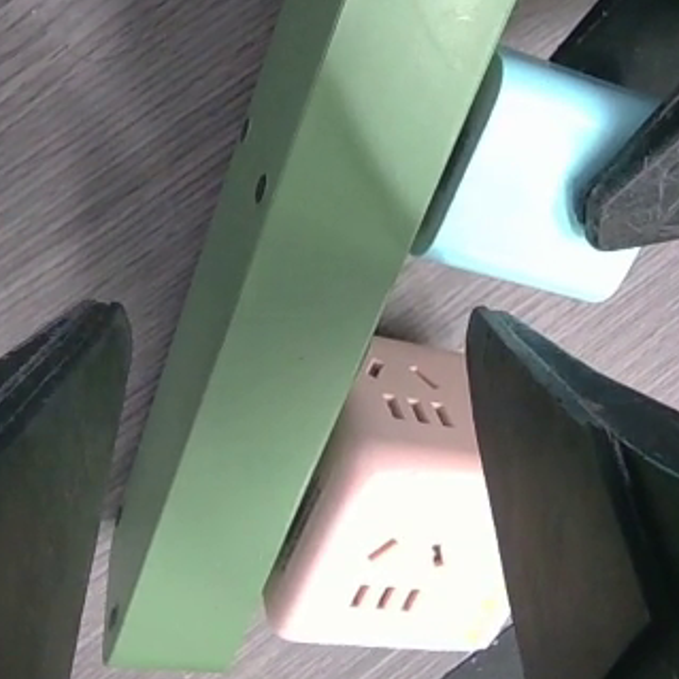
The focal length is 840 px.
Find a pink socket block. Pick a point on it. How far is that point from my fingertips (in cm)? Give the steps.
Where the fingertips would meet: at (294, 320), depth ≈ 14.9 cm
Pink socket block: at (388, 562), depth ≈ 17.9 cm
Ahead = object depth - fingertip depth = 17.9 - 14.9 = 3.0 cm
Right of the fingertips ≈ 2.0 cm
Down from the fingertips ≈ 5.6 cm
Distance = sqrt(ahead^2 + right^2 + down^2) = sqrt(3.0^2 + 2.0^2 + 5.6^2) = 6.7 cm
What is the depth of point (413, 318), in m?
0.237
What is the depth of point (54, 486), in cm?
10.7
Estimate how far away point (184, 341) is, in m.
0.185
